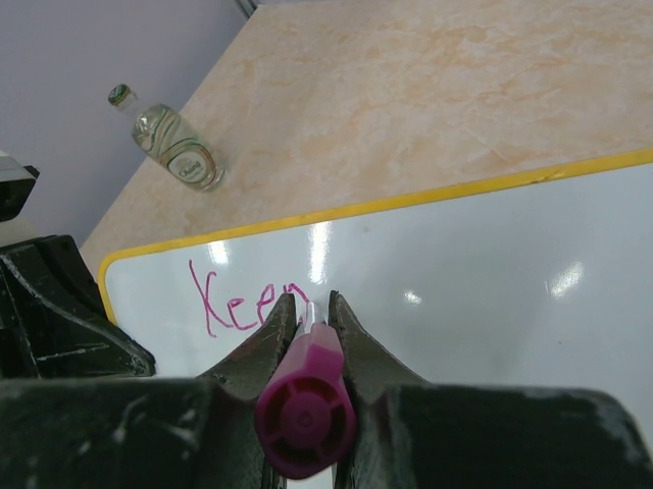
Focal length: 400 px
### does the spot at pixel (65,362) sit further than 40 cm away from the lens
Write 1 for yes and 0 for no.
0

### Which has more distance from the camera: the spot at pixel (17,376) or the spot at pixel (460,259)?
spot at pixel (17,376)

### Straight-line distance, the spot at pixel (94,191) to the spot at pixel (268,37)? Give it in cm. Number only.
40.6

### Based on this photo, what's the distance between the spot at pixel (402,21) and the spot at pixel (17,376)? Give it in cm. Number only.
59.0

### Which is the more faraway one, the spot at pixel (402,21) or the spot at pixel (94,191)?
spot at pixel (94,191)

### distance camera the spot at pixel (268,37)
Give it in cm. Number only.
69.6

### The spot at pixel (228,84) and the spot at pixel (65,362): distance? Give it in cm. Number only.
54.3

### Give me the range from the camera to the spot at pixel (228,84). Give it in cm. Number only.
68.2

